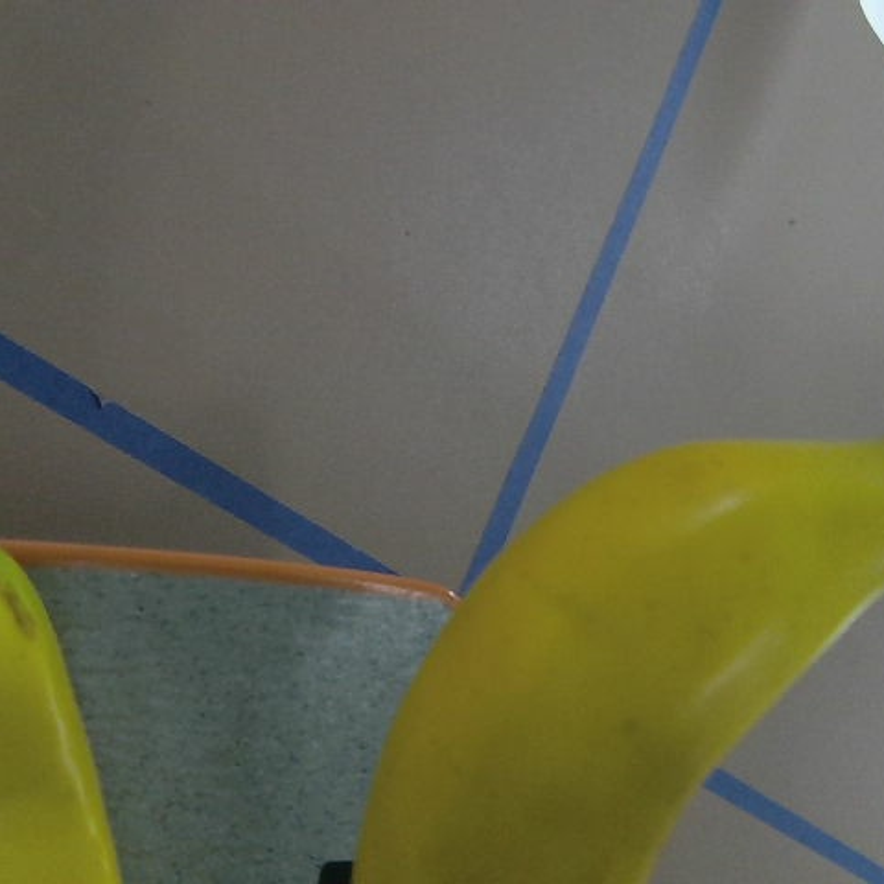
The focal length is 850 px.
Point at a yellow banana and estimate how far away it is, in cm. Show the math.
Location: (645, 621)
Edges: (546, 516), (747, 729)
Span in the image = √((747 − 546)² + (729 − 516)²) = 293 px
Real span ≈ 4.7 cm
Depth = focal length × real span / span in the image = 850 × 4.7 / 293 = 13.6 cm
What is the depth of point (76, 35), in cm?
22.8
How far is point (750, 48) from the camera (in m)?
0.40
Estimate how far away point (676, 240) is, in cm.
35.8
